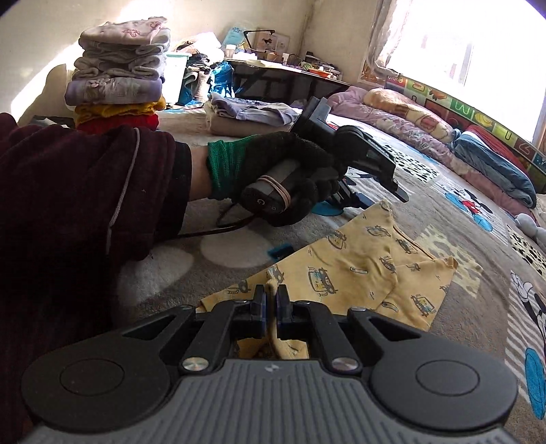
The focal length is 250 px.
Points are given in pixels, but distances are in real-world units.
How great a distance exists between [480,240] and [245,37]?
6.278ft

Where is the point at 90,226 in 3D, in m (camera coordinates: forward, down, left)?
(0.172, -0.003, 0.148)

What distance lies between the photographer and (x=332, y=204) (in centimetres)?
36.4

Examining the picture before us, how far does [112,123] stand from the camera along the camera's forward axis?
44.3 centimetres

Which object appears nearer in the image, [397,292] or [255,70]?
[397,292]

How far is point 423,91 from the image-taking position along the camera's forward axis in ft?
4.305

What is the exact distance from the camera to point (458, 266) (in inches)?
13.16

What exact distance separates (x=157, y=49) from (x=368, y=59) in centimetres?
164.7

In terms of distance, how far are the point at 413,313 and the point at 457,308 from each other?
96 mm

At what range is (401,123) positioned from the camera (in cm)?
117.2

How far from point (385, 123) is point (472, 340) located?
50.75 inches

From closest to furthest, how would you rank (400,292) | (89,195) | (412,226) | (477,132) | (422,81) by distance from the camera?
1. (89,195)
2. (400,292)
3. (412,226)
4. (477,132)
5. (422,81)

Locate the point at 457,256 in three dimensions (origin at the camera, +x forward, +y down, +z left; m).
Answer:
(0.359, 0.046, -0.332)

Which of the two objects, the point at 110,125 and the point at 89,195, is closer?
the point at 89,195

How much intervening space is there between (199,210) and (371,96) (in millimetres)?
1478

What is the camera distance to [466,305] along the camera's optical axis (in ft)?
0.852

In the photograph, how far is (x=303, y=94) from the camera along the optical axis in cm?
210.9

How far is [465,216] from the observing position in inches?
20.15

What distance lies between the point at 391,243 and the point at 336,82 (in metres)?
1.849

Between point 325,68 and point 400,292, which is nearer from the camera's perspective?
point 400,292

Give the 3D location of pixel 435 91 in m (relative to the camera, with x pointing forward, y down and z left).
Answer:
(1.240, -0.930, -1.113)

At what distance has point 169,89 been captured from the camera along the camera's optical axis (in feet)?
3.735

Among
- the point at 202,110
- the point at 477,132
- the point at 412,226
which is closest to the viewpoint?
the point at 412,226
